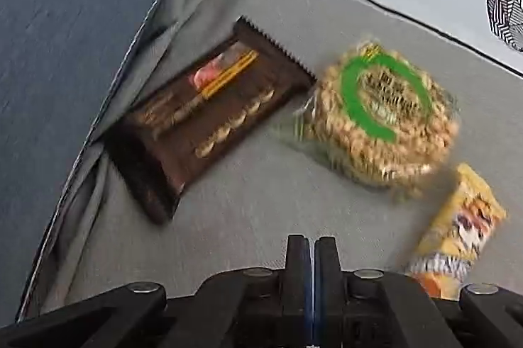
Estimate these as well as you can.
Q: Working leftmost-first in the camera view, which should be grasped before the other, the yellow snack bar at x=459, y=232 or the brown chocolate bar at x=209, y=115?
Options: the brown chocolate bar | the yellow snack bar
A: the brown chocolate bar
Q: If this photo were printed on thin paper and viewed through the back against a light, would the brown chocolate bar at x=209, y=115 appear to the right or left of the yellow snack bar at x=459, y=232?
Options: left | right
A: right
